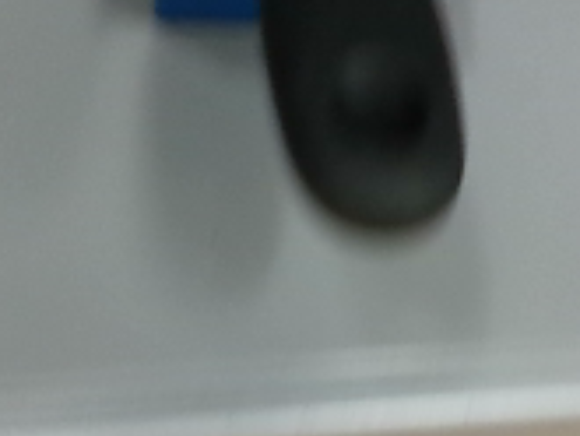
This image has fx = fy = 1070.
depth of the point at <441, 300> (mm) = 189
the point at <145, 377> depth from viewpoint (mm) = 177
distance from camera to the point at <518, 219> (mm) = 199
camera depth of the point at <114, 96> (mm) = 201
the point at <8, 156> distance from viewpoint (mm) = 193
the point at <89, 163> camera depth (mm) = 193
